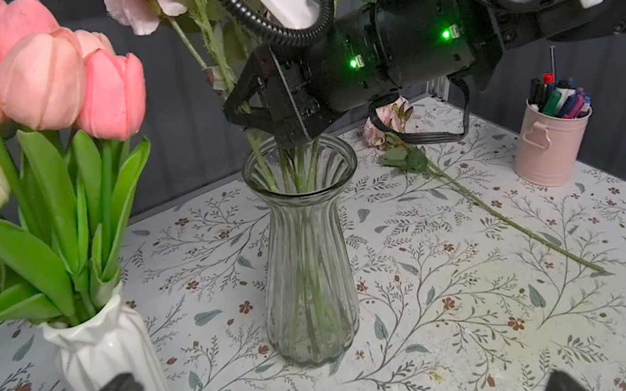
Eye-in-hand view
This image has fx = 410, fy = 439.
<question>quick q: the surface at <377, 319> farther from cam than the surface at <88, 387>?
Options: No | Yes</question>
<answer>Yes</answer>
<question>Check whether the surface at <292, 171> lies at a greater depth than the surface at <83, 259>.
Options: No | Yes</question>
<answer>Yes</answer>
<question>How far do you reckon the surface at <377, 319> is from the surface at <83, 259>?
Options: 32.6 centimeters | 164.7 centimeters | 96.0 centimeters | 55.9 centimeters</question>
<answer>32.6 centimeters</answer>
